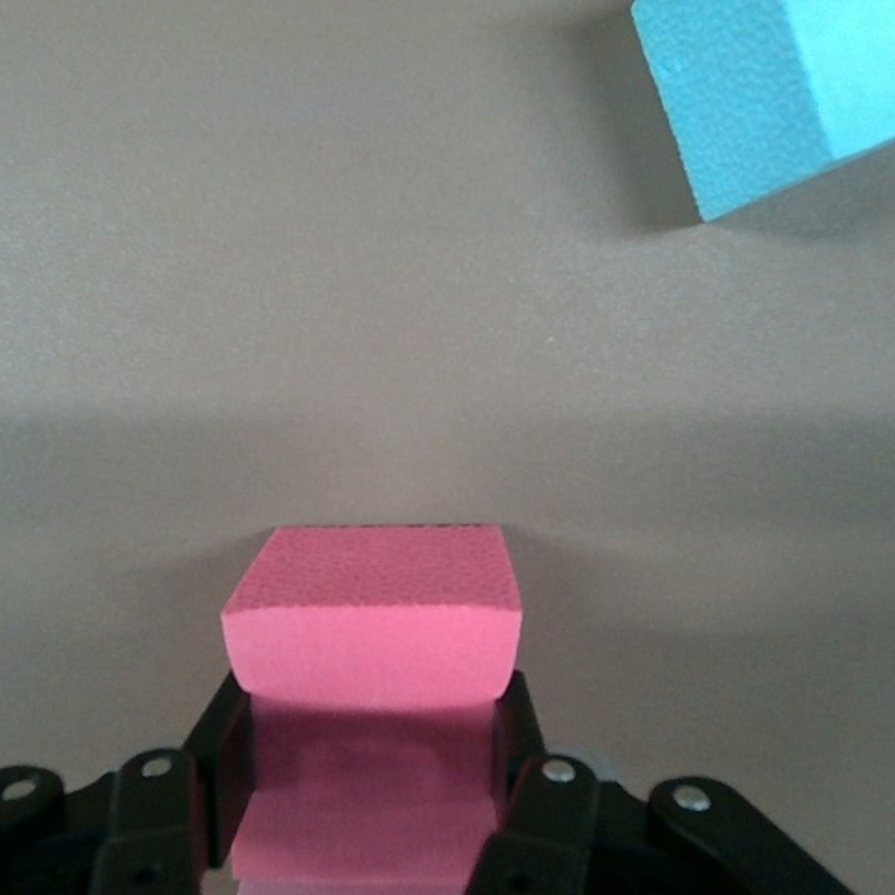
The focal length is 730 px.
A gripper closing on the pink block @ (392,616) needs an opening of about 5.8 cm.
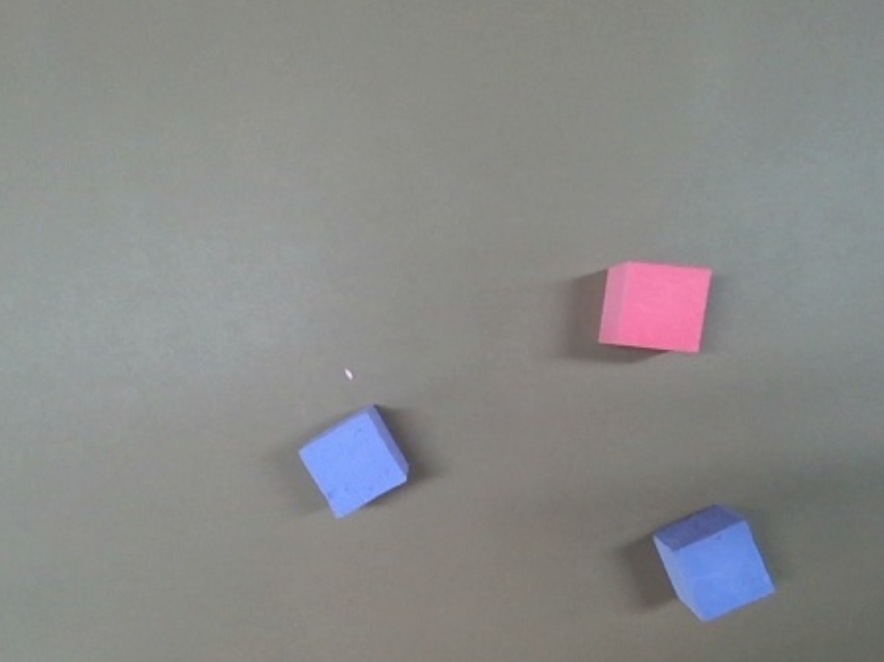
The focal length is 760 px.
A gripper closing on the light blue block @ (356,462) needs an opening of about 6.7 cm.
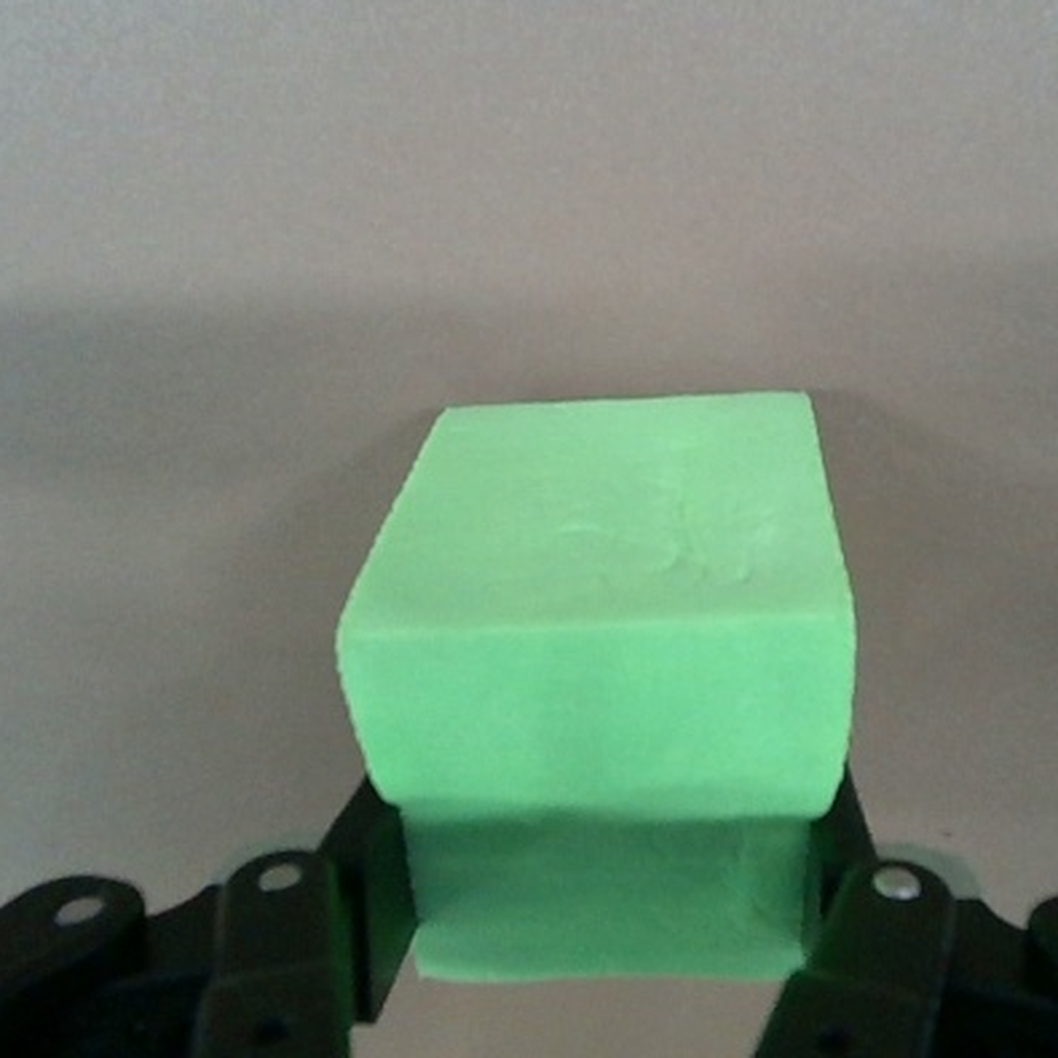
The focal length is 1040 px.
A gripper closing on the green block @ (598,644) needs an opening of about 5.6 cm.
